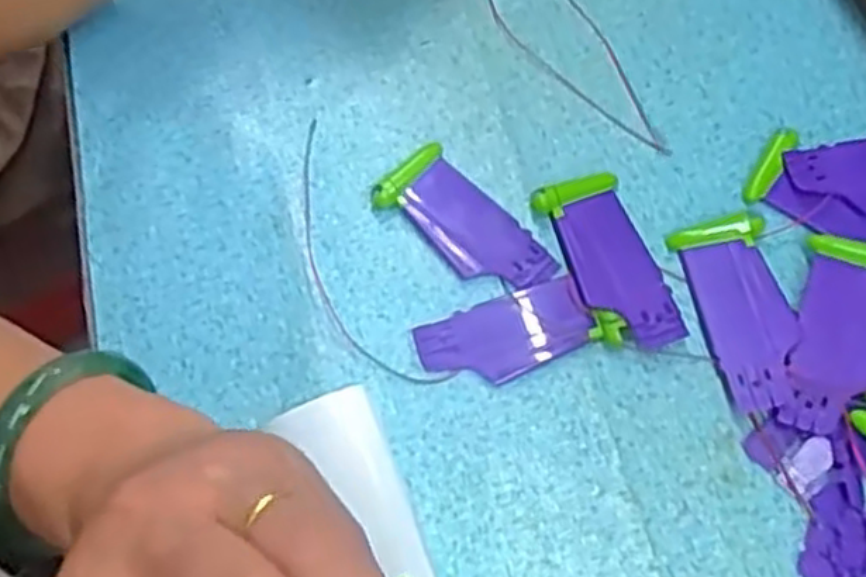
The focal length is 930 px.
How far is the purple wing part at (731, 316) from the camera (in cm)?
41.0
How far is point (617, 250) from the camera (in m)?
0.417
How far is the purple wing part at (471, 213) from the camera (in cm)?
43.7
